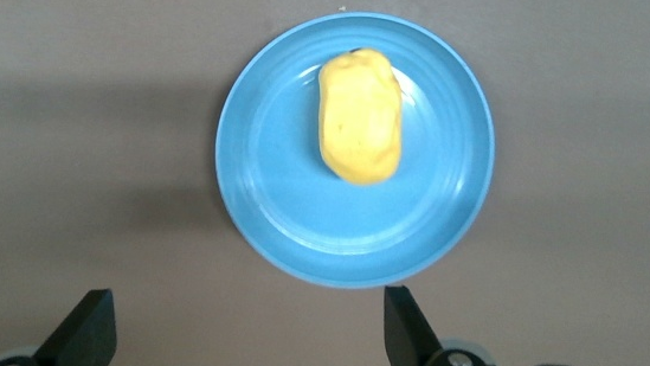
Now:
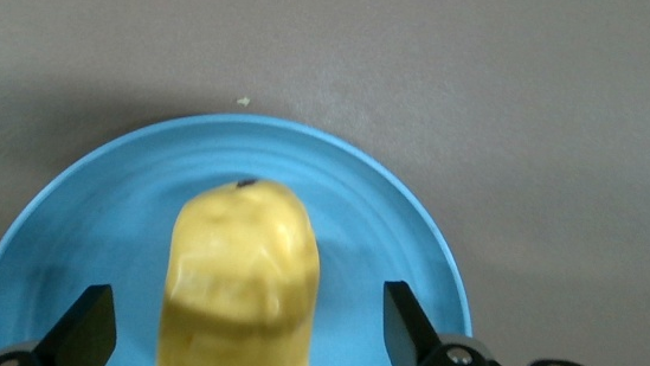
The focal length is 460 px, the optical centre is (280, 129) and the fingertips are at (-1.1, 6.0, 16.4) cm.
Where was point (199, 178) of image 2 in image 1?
[323, 56]
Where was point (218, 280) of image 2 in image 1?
[351, 95]
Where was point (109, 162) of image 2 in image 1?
[275, 50]
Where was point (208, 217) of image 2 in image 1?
[340, 66]
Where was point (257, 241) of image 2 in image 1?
[369, 74]
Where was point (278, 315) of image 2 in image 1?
[384, 111]
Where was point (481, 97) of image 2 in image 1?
out of view
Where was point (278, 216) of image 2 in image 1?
[378, 61]
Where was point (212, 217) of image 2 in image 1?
[342, 66]
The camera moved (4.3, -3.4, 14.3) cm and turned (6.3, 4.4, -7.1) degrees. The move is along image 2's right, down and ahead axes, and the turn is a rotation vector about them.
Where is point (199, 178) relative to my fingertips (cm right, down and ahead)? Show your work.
Match in image 1: (323, 56)
Lens distortion: small
Corrected for the turn = (323, 56) rotated by (-6.3, -4.4, 7.1) degrees = (293, 111)
Parallax in x = 293 - 199 = 94 px
Pixels from centre = 293 - 280 = 13 px
Depth = (focal length × move right - pixels from centre × move ahead) / parallax = (460 × 4.3 - 13 × 14.3) / 94 = (1978 - 185.9) / 94 = 1792.1 / 94 = 19.1 cm
Right of the camera = (x - centre x) × depth / focal length = (199 - 280) × 19.1 / 460 = -3.4 cm
Down from the camera = (y - centre y) × depth / focal length = (178 - 129) × 19.1 / 460 = 2.0 cm
Offset = (right, down, depth) - fingertips = (-3.4, 2.0, 19.1) - (-1.1, 6.0, 16.4) = (-2.3, -4.0, 2.7) cm
Would the fingertips close on that exact spot? no
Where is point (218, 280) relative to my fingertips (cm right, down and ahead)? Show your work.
Match in image 1: (351, 95)
Lens distortion: small
Corrected for the turn = (351, 95) rotated by (-6.3, -4.4, 7.1) degrees = (316, 152)
Parallax in y = 152 - 280 = -128 px
Pixels from centre = 152 - 129 = 23 px
Depth = (focal length × move down - pixels from centre × move ahead) / parallax = (460 × (-3.4) - 23 × 14.3) / (-128) = (-1564 - 328.9) / (-128) = -1892.9 / (-128) = 14.8 cm
Right of the camera = (x - centre x) × depth / focal length = (218 - 280) × 14.8 / 460 = -2.0 cm
Down from the camera = (y - centre y) × depth / focal length = (280 - 129) × 14.8 / 460 = 4.9 cm
Offset = (right, down, depth) - fingertips = (-2.0, 4.9, 14.8) - (-1.1, 6.0, 16.4) = (-0.9, -1.1, -1.6) cm
Would the fingertips close on that exact spot? maybe
